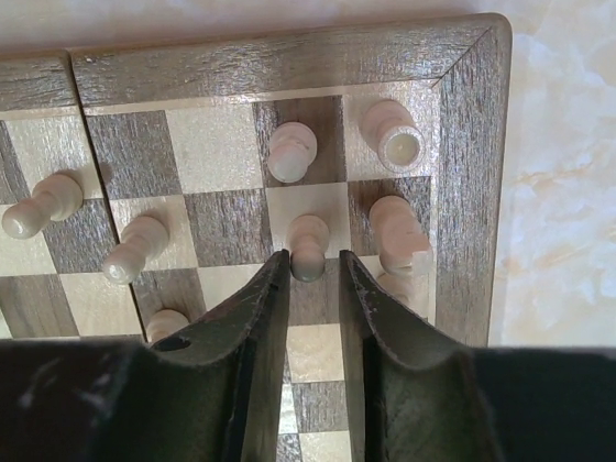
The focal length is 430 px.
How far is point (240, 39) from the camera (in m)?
0.138
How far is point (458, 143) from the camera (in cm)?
15.0
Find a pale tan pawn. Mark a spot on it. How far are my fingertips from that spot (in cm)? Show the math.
Where the fingertips would meet: pixel (314, 260), depth ≈ 14.9 cm
Pale tan pawn: pixel (55, 200), depth ≈ 14.4 cm
Forward = object depth - fingertip depth = 14.4 - 14.9 = -0.5 cm
Right of the fingertips ≈ -8.8 cm
Down from the fingertips ≈ -2.0 cm
Total distance = √(forward² + right² + down²) = √((-0.5)² + (-8.8)² + (-2.0)²) = 9.0 cm
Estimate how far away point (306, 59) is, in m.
0.139
